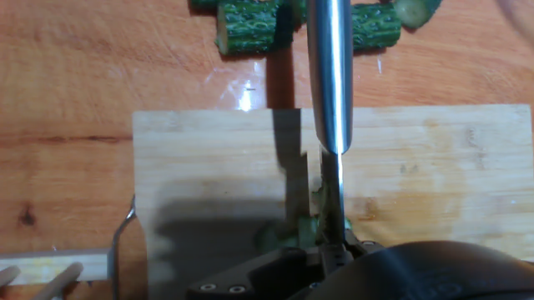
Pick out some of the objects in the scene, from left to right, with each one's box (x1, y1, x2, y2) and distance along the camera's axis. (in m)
wooden cutting board: [134, 105, 534, 299], 0.290 m
green cucumber piece: [216, 0, 294, 55], 0.276 m
green cucumber piece: [254, 221, 299, 254], 0.296 m
green cucumber piece: [298, 216, 319, 249], 0.300 m
green cucumber piece: [351, 3, 401, 51], 0.293 m

